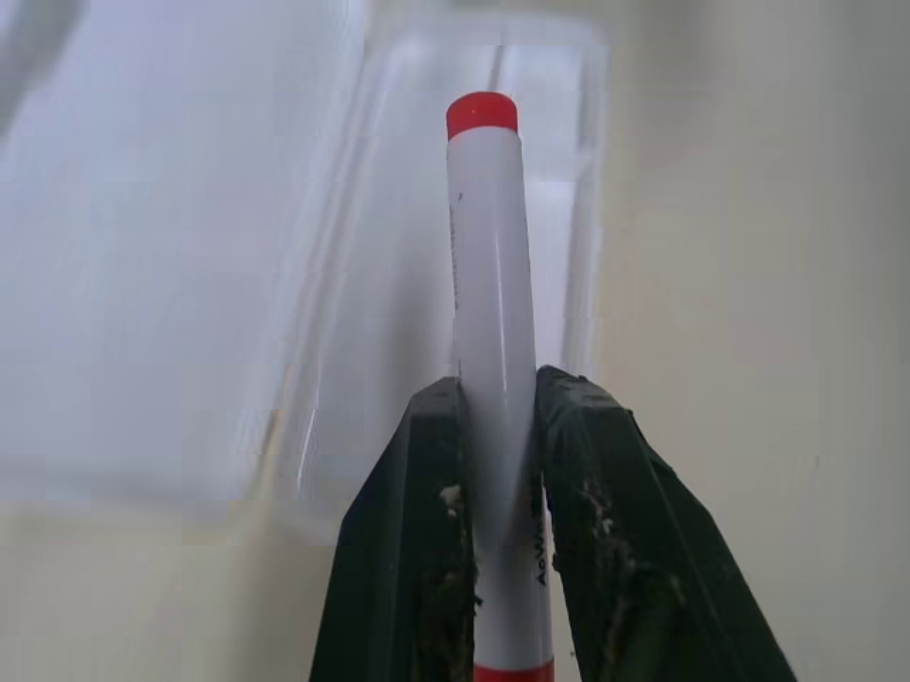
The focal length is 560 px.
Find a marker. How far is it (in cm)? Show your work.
Pixel: (489, 286)
Opposite edges: (462, 389), (534, 385)
Size in the image = √((534 - 462)² + (389 - 385)²) = 72 px
Actual size ≈ 1.2 cm
Depth = focal length × actual size / size in the image = 560 × 1.2 / 72 = 9.3 cm
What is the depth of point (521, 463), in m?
0.086
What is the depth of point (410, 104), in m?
0.209
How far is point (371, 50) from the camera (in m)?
0.216
